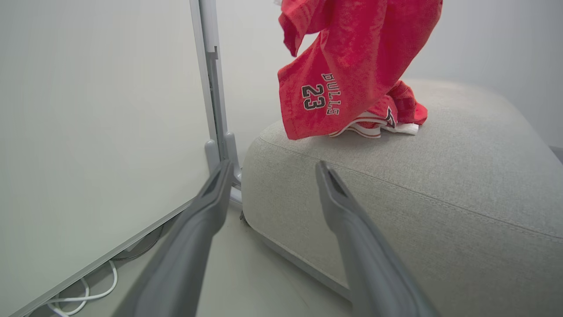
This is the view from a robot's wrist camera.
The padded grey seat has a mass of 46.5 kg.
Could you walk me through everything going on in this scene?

Red sports clothing with lettering and a number on it hangs down onto a pale grey upholstered seat. Two grey gripper fingers reach in from the bottom of the view. A white panel with a metal frame stands on the left, with a white cable on the floor beside it.

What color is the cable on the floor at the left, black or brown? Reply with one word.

White

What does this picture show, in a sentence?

It shows a gripper's view of red sports clothing draped over a light grey padded seat next to a white panel.

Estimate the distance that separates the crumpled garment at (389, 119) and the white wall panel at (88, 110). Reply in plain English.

54.5 centimeters or so.

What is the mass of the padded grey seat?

The padded grey seat has a mass of 46.5 kg.

